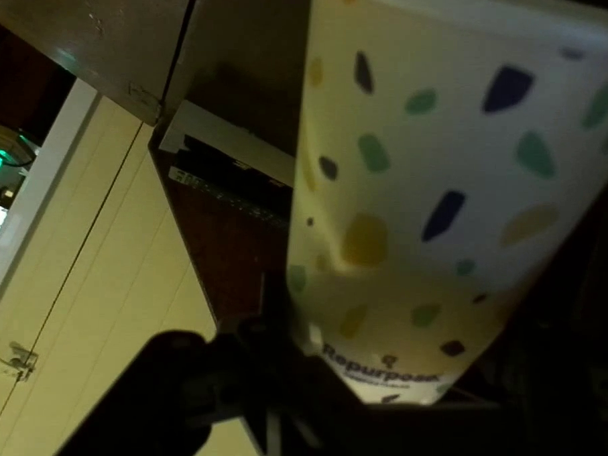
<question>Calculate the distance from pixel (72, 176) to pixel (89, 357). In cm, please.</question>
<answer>34.7</answer>
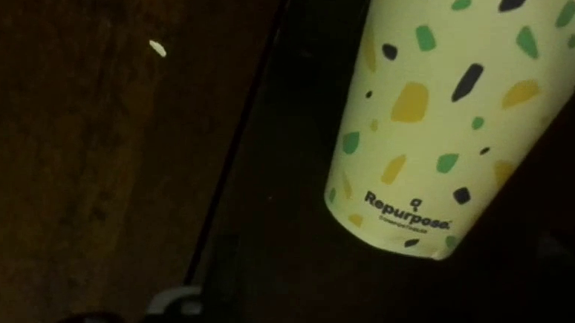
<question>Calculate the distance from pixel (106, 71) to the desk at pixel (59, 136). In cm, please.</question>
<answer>3.9</answer>
